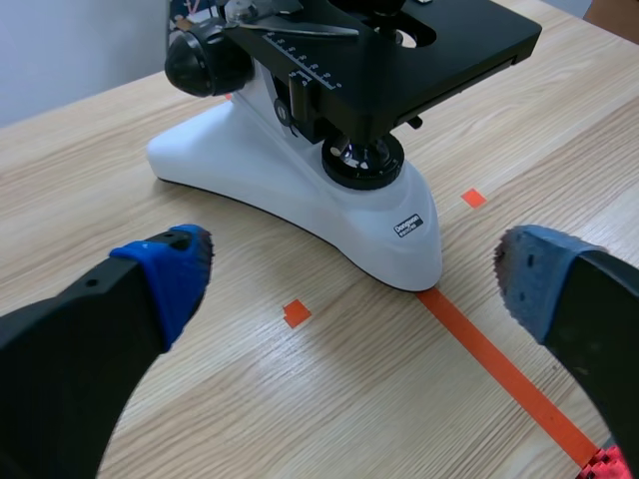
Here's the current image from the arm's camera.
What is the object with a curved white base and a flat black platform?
It is a microscope.
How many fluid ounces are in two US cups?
There are 16 US fluid ounces in two US cups.
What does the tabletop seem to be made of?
Light wood or wood laminate
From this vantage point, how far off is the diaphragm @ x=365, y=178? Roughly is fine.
approx. 30 centimeters
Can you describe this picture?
A white and black microscope stands on a light wood-grain table marked with orange tape, with two dark gripper fingers with blue-wrapped tips reaching in from the sides.
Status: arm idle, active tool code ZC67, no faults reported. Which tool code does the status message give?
The active tool code is ZC67.
